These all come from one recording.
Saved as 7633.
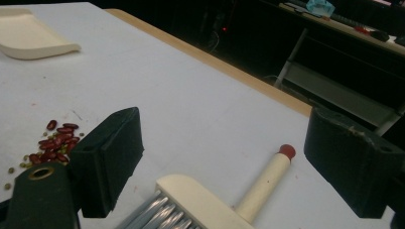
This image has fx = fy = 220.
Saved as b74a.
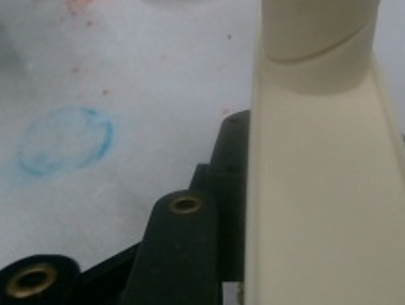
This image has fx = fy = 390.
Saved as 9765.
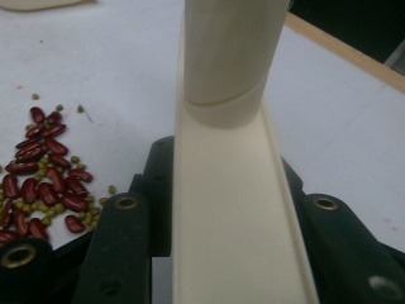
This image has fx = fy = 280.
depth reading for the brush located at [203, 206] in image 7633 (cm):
20
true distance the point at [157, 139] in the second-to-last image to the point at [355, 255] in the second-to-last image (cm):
16
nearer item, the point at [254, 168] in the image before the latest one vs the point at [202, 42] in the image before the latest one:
point at [254, 168] in the image before the latest one
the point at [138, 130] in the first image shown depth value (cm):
9
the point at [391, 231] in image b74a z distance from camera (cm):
7
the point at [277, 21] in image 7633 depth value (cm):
161
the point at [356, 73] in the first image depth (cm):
141
